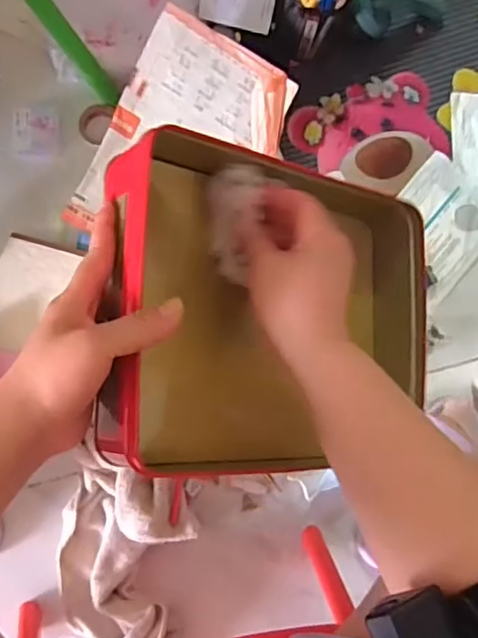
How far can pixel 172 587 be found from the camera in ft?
2.173

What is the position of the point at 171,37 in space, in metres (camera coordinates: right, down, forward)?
(-0.084, -0.338, 0.742)

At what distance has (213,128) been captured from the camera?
30.72 inches

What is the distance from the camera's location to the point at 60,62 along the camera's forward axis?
2.588 feet

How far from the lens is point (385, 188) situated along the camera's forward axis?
82.0 centimetres

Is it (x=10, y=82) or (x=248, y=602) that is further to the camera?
(x=10, y=82)

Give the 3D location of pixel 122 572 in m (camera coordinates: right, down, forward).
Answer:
(-0.135, 0.294, 0.638)

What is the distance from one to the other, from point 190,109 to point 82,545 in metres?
0.560

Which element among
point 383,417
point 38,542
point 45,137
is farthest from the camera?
point 45,137

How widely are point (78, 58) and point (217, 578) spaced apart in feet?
2.151

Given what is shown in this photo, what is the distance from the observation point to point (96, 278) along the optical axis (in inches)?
12.88

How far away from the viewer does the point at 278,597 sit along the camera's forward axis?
0.676 metres

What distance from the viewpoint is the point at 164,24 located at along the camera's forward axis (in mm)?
740

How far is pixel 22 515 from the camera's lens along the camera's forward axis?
67.6cm

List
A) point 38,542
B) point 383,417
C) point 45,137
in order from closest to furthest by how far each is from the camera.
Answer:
1. point 383,417
2. point 38,542
3. point 45,137

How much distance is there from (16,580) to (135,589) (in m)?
0.141

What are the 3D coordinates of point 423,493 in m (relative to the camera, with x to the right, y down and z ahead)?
(0.091, 0.087, 0.284)

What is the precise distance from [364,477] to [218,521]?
43.9cm

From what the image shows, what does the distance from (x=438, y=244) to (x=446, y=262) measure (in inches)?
1.06

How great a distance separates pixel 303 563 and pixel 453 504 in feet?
1.515

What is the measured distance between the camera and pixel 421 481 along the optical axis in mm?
286

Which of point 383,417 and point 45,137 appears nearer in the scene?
point 383,417

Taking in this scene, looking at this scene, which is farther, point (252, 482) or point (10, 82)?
point (10, 82)
